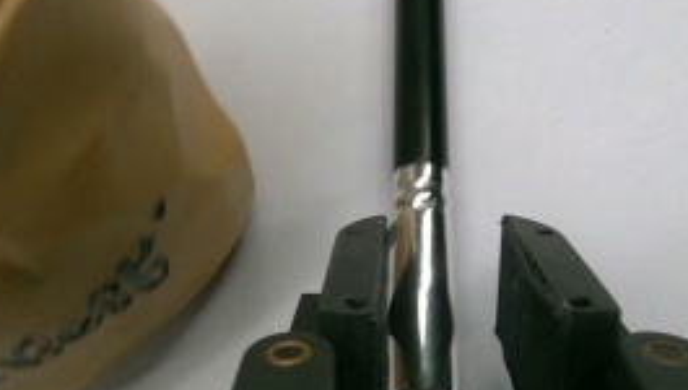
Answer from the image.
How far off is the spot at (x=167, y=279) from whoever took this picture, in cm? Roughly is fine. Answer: 10 cm.
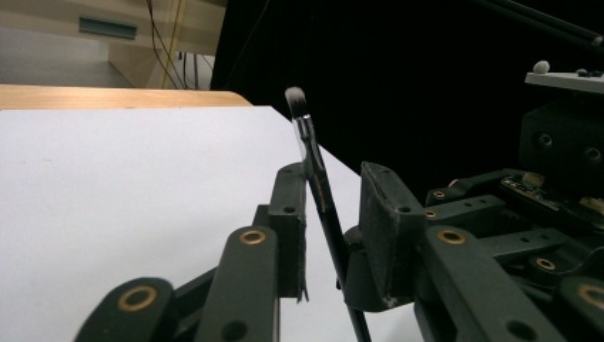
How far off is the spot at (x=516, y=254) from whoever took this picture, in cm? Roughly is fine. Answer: 11 cm.
